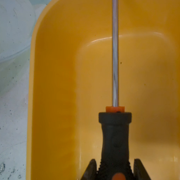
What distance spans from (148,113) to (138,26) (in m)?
0.100

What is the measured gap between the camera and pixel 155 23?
0.126 m

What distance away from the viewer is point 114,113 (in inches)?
3.05

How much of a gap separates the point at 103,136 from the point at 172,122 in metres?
0.096

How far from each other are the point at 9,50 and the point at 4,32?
0.036 meters

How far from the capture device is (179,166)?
111 millimetres

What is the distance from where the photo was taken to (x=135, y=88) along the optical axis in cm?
14.3

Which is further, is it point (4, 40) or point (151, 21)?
point (4, 40)

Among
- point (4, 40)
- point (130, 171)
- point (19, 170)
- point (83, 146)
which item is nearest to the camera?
point (130, 171)

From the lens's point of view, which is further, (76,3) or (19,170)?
(19,170)

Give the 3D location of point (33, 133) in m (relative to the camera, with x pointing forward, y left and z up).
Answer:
(0.120, 0.049, -0.038)

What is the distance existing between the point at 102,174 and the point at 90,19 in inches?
5.61

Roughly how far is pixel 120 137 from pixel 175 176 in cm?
10.7

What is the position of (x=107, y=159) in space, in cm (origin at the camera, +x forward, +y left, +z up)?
(7.4, -1.2, -4.3)

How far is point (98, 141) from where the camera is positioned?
0.153m

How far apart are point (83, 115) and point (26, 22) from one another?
186 millimetres

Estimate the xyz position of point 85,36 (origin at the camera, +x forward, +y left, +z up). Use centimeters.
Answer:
(16.4, 0.3, 6.5)

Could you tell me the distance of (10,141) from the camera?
0.221 meters

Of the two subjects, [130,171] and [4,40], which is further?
[4,40]

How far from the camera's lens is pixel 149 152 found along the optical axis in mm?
128

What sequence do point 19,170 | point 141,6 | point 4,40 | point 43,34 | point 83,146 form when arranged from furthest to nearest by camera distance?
point 4,40, point 19,170, point 83,146, point 43,34, point 141,6

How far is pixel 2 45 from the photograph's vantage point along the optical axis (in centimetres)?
25.5

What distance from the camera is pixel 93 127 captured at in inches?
6.21
